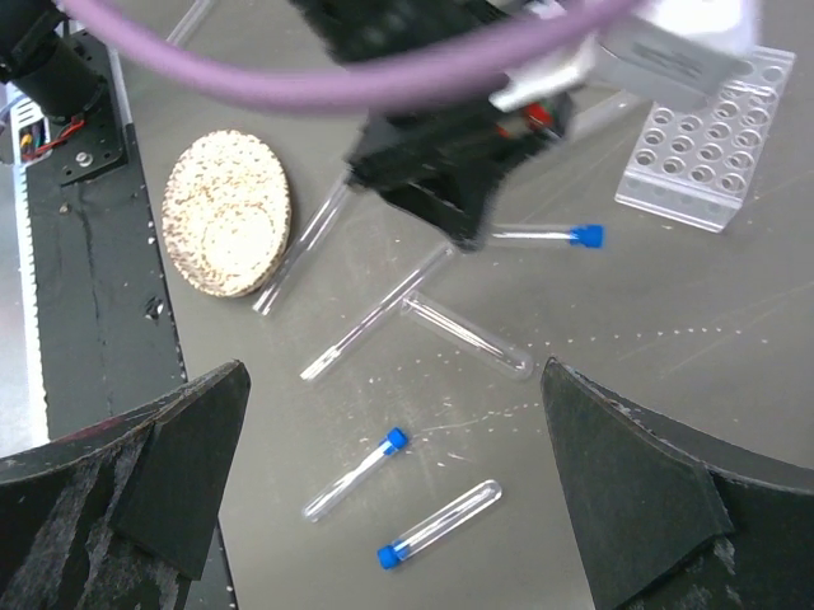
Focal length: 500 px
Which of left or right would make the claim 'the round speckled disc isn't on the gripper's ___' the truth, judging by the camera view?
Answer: right
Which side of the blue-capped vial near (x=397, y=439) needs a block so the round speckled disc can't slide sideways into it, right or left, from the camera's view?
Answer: left
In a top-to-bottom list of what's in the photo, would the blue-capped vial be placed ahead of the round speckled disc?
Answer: no
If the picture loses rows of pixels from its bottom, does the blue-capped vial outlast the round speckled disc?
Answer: no
